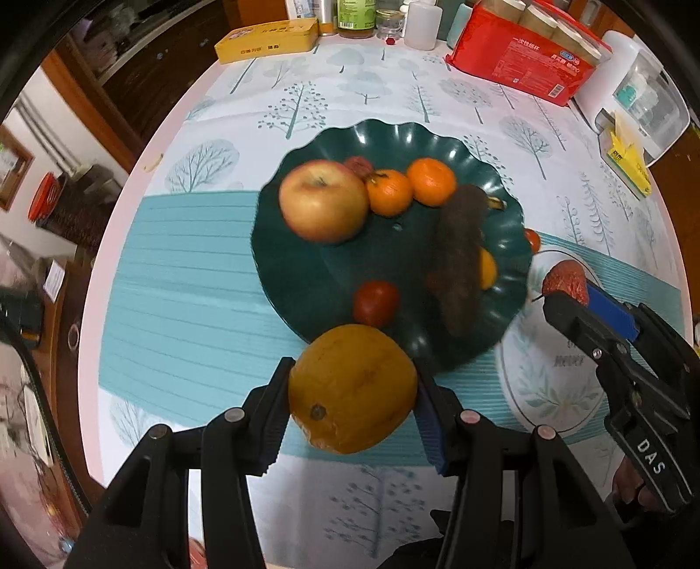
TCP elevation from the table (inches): 2.9
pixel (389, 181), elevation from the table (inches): 1.7
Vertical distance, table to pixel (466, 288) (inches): 2.3
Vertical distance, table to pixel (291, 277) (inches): 0.6
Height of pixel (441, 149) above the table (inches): 0.8
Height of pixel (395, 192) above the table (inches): 1.6
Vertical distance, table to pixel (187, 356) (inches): 0.0
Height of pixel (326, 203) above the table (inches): 2.4
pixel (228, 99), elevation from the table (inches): 0.0
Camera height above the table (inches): 8.2
